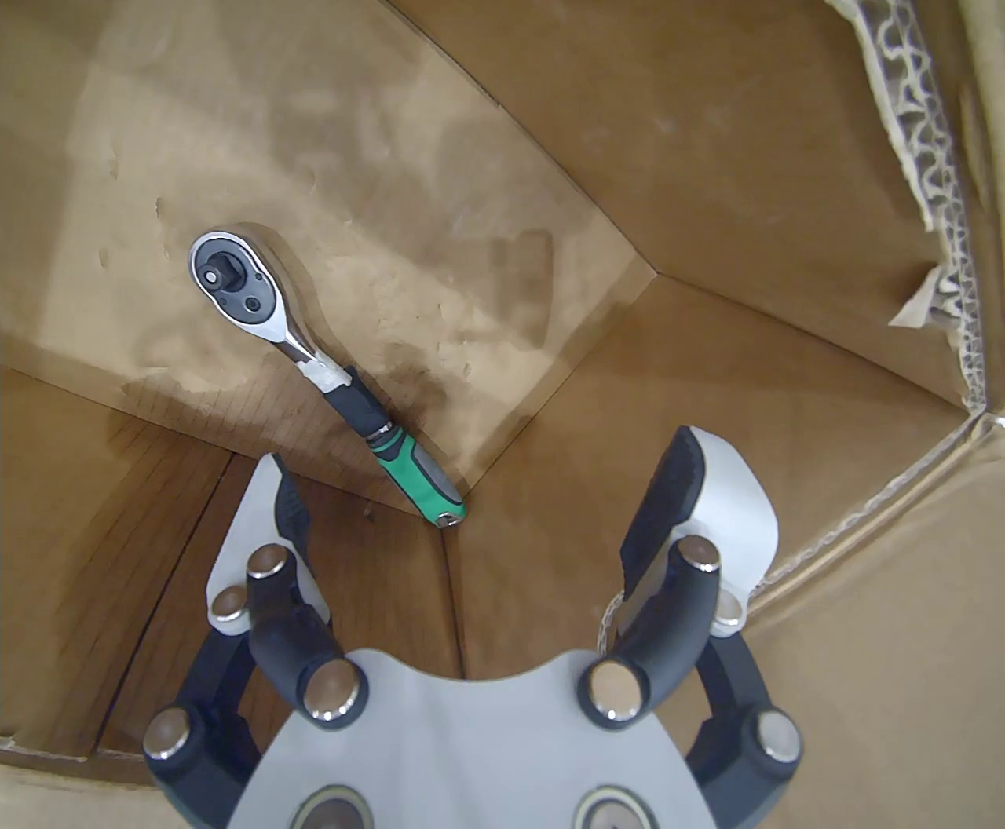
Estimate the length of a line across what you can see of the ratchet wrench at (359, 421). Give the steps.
Actual size: about 20.0 cm
Endpoints: (205, 232), (445, 526)
Apparent size = sqrt((445 - 205)^2 + (526 - 232)^2) = 380 px
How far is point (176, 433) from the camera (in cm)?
20.6
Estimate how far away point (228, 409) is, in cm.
20.6
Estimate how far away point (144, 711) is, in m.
0.124
